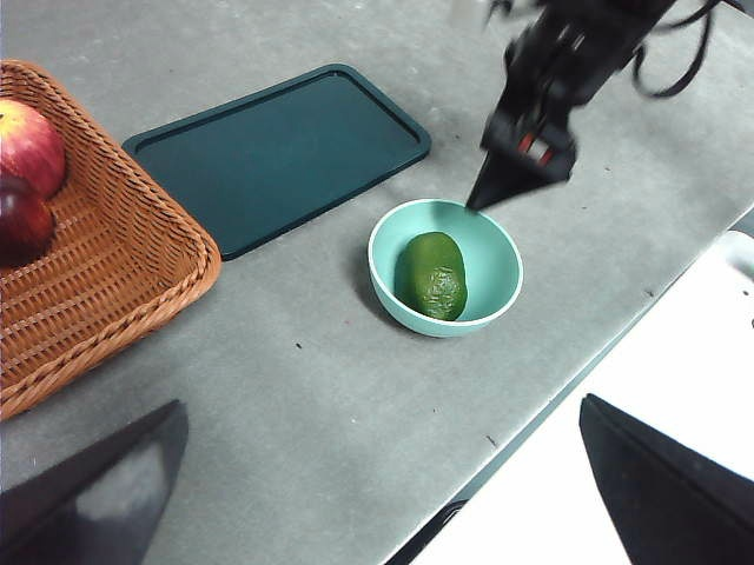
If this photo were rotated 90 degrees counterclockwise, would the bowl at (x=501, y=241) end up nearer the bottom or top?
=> Top.
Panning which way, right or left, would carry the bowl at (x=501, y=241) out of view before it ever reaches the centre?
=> Left.
